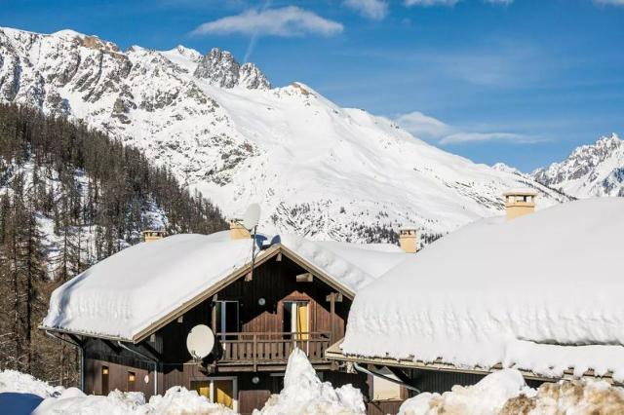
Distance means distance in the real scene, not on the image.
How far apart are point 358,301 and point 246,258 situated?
357 inches

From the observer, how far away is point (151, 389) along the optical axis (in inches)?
1080

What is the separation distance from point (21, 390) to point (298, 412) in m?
13.9

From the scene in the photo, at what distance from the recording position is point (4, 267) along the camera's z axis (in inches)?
2210

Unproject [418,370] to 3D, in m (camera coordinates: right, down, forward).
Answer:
(2.11, 3.23, 18.20)

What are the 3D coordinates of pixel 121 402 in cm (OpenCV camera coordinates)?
(-289, 296, 1396)

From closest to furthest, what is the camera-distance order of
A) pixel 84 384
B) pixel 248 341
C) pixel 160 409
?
pixel 160 409, pixel 248 341, pixel 84 384

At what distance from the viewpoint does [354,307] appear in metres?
19.1

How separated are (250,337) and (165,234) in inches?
634

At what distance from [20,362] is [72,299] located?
46.8 ft

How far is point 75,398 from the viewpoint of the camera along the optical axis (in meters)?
15.7

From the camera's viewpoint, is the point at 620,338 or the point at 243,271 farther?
the point at 243,271

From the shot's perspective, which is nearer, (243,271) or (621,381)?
(621,381)

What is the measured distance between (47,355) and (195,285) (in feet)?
93.2

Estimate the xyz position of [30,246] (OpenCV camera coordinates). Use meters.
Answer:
(-15.99, 2.25, 52.34)

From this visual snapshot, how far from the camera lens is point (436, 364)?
16094mm

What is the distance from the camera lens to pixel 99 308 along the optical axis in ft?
97.3

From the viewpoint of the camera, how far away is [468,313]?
16000 mm

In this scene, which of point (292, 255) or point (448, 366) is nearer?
point (448, 366)

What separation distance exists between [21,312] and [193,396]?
143 feet

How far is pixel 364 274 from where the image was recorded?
2972 cm

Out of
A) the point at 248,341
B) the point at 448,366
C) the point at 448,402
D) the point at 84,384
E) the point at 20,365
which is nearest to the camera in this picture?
the point at 448,402

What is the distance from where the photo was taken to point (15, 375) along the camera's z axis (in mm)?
24984
